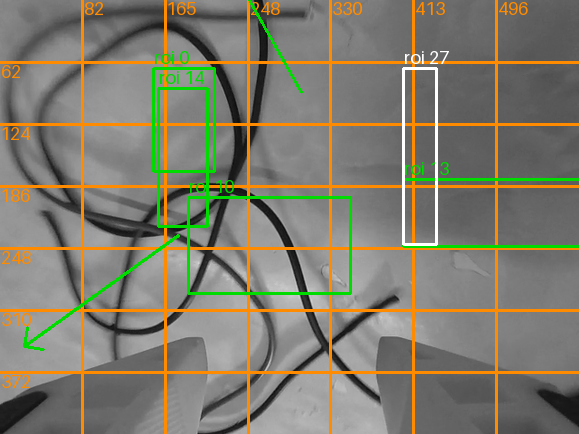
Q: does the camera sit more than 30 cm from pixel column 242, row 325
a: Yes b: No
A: b
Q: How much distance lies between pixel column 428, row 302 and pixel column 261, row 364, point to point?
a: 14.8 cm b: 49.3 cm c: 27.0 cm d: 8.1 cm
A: d
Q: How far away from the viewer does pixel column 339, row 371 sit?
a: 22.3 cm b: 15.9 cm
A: b
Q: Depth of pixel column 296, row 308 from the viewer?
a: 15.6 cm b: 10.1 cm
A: a
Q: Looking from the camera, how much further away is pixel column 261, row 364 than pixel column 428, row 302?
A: 2.5 cm
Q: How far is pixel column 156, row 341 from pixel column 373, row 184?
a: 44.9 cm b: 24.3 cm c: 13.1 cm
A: c
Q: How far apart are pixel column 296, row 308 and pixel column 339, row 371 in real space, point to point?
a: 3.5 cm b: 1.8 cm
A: a
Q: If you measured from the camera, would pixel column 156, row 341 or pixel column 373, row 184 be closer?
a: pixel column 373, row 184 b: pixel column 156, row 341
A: a
